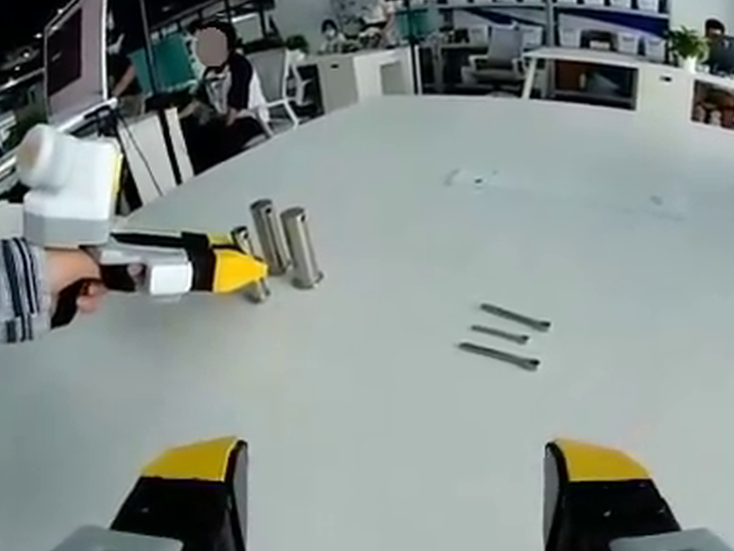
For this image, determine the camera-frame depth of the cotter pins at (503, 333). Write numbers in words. twenty-seven centimetres
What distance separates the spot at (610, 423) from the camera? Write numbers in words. nineteen centimetres
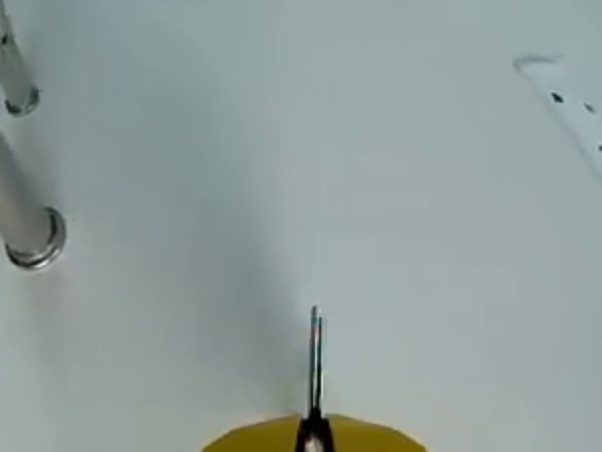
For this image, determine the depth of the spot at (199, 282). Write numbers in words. fifteen centimetres
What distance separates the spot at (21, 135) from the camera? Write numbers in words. sixteen centimetres
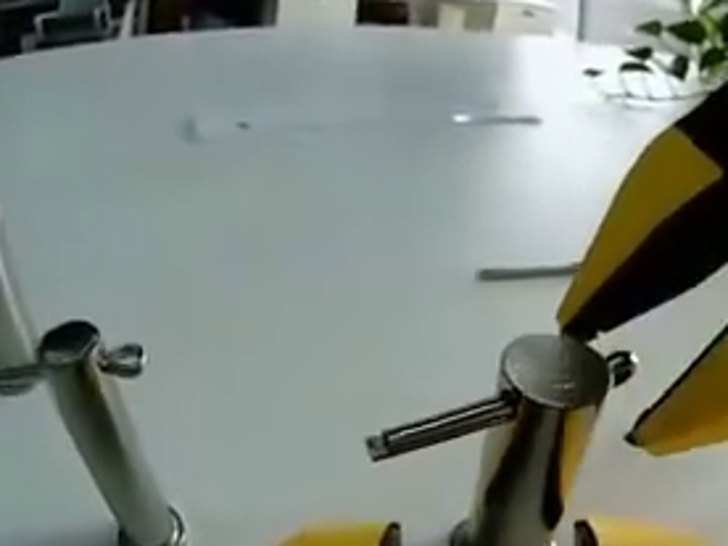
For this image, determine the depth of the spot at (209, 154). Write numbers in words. thirty-six centimetres
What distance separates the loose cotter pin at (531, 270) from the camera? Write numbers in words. twenty-four centimetres
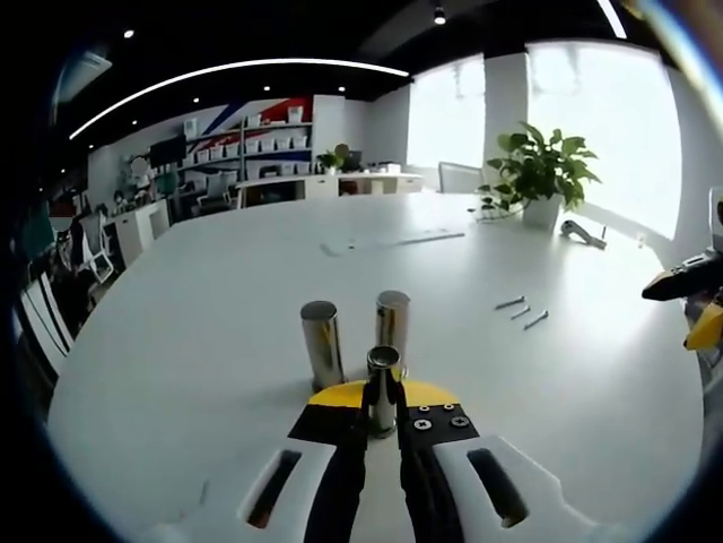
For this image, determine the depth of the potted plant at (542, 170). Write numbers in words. fifty-six centimetres
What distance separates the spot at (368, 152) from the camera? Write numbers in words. five hundred seventeen centimetres
